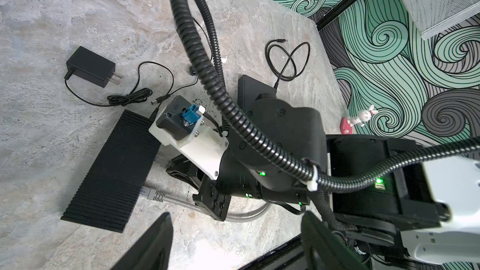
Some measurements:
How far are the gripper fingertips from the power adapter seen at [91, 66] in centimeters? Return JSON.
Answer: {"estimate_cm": 29.9}
